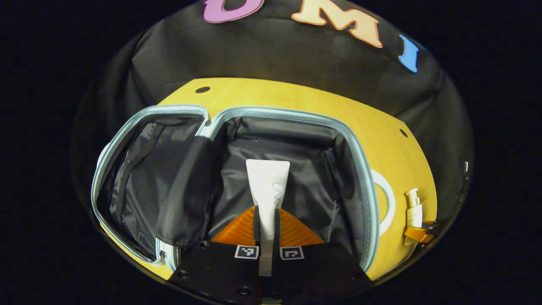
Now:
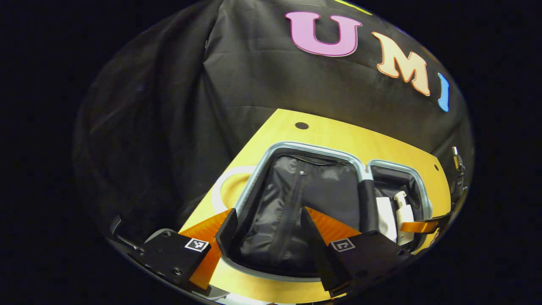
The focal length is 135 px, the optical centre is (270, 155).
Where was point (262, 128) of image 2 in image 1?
[165, 101]
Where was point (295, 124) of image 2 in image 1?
[197, 90]
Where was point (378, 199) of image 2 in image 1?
[251, 164]
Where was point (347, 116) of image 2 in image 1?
[263, 73]
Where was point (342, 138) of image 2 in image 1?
[244, 95]
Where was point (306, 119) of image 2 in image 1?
[213, 82]
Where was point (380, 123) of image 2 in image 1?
[312, 77]
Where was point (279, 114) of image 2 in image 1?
[189, 83]
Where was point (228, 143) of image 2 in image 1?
hidden
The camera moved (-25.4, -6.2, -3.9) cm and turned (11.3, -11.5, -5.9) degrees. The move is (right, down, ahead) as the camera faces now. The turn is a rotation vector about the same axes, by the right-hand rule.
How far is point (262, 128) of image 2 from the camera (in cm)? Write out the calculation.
In image 1: (165, 101)
Lens distortion: too large to triangulate
Depth by eye ≈ 49.0 cm
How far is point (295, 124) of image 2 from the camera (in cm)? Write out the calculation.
In image 1: (197, 90)
Lens distortion: too large to triangulate
Depth by eye ≈ 51.6 cm
